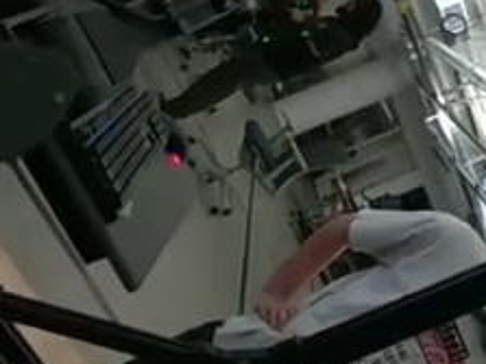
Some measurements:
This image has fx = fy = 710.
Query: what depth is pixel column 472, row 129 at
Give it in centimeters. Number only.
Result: 522.4
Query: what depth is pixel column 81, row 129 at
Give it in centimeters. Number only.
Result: 101.4
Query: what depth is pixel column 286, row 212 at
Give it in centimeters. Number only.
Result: 525.6
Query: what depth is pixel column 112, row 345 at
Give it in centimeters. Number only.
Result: 74.9
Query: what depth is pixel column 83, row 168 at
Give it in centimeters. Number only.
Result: 101.9
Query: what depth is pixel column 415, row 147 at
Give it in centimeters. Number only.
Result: 519.1
